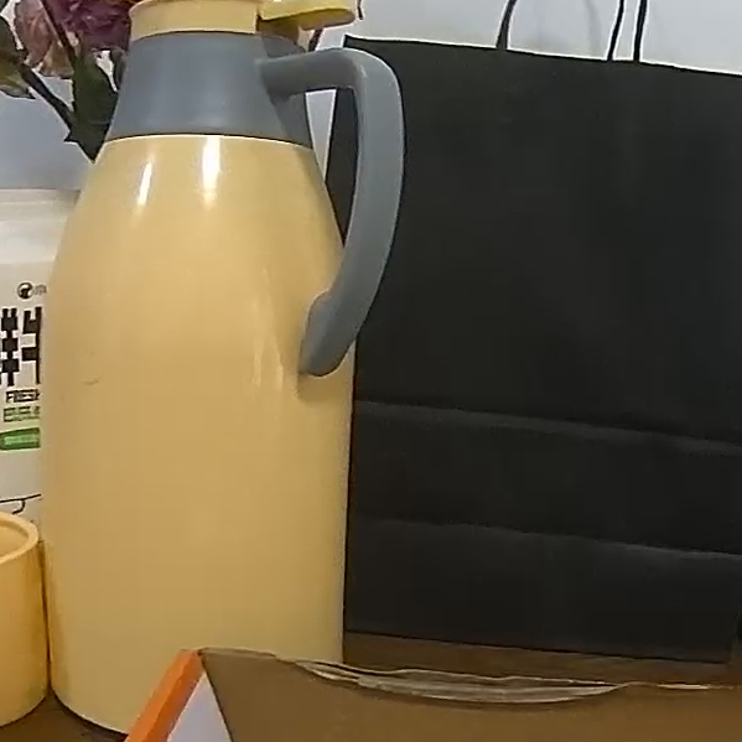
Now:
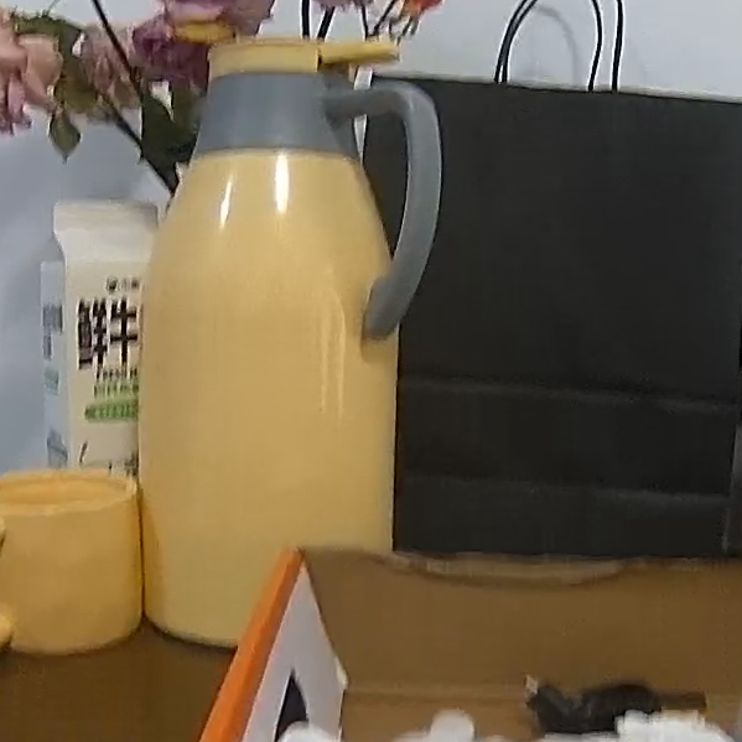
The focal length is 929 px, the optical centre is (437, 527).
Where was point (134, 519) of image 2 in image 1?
[33, 577]
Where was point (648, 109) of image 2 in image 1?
[672, 86]
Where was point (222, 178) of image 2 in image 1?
[138, 168]
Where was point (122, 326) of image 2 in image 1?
[35, 340]
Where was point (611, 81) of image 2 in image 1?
[632, 53]
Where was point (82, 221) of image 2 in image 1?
out of view
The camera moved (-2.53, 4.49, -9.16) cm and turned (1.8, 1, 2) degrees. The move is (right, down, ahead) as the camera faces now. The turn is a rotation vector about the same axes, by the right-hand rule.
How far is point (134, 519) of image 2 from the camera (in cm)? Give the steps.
Same point in image 1: (33, 577)
Lens distortion: too large to triangulate
Depth by eye ≈ 46.7 cm
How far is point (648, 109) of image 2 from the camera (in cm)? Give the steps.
Same point in image 1: (672, 86)
Lens distortion: too large to triangulate
Depth by eye ≈ 54.2 cm
